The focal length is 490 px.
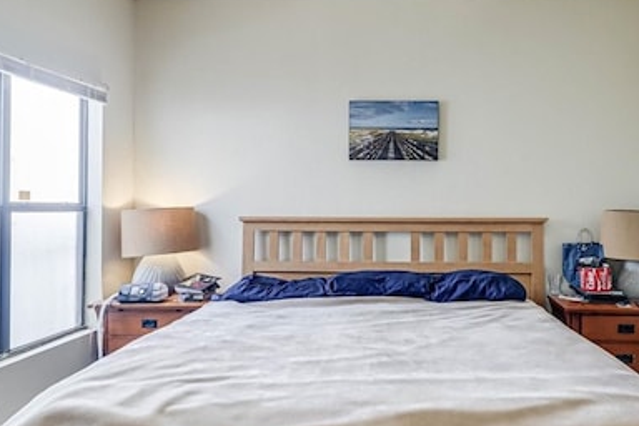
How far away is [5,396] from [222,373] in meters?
1.61

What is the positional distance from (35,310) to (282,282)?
1296 mm

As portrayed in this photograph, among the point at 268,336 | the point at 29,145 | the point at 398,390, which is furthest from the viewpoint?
the point at 29,145

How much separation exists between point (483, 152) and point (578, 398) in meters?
2.15

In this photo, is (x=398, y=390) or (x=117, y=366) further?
(x=117, y=366)

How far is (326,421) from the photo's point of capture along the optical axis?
118 centimetres

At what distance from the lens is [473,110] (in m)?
3.10

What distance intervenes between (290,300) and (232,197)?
1.00m

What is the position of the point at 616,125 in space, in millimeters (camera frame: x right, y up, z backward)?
(1937, 571, -2914)

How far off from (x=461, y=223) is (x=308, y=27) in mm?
1653

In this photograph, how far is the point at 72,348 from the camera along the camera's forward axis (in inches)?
122

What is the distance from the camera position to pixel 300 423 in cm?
119

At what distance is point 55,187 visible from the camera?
3102mm

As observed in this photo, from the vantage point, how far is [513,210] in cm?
305

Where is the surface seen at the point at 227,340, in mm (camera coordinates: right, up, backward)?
(-340, -493, -1990)

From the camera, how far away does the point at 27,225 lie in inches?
114

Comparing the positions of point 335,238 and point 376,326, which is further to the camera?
point 335,238

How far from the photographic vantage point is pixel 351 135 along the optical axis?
323 cm

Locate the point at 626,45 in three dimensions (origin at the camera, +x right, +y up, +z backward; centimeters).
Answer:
(199, 109, -289)

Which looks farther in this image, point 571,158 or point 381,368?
point 571,158

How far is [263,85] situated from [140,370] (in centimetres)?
220

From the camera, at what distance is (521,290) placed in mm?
2683

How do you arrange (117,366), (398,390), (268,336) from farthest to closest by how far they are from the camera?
(268,336) → (117,366) → (398,390)
